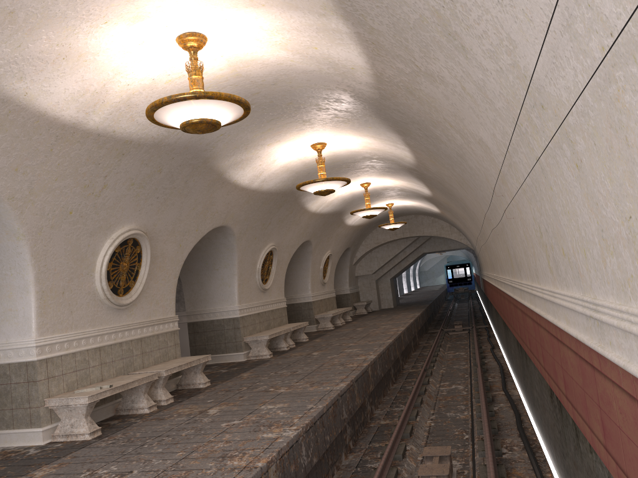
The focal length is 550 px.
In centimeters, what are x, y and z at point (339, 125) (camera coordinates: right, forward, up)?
(32, 883, 182)

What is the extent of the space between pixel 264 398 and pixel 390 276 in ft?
63.4

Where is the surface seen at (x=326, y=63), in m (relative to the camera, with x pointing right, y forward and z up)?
(0.08, 5.89, 1.88)

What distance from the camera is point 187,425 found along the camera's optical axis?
652cm

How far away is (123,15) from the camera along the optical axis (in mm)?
4822

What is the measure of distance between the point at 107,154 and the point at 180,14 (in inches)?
96.3

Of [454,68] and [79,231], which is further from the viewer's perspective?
[79,231]

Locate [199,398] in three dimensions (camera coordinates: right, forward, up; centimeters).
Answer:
(-178, 825, -238)

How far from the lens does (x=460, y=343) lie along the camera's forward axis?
19276 mm

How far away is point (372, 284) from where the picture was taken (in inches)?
1018

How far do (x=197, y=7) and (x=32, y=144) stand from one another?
233 cm

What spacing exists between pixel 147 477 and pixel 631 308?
13.6 feet

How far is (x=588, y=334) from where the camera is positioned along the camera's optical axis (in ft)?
9.41

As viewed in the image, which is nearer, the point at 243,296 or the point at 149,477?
the point at 149,477

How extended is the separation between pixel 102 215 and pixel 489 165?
5044 mm

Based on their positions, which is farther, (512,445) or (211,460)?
(512,445)

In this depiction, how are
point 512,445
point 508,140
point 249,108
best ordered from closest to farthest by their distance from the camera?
point 508,140 < point 249,108 < point 512,445

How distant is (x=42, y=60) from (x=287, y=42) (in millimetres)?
2266

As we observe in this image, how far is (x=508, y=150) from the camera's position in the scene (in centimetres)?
376

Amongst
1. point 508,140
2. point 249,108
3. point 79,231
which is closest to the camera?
point 508,140

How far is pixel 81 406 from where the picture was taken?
6.42 metres

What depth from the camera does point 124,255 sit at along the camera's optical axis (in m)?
8.09

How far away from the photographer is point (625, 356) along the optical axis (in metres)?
2.20
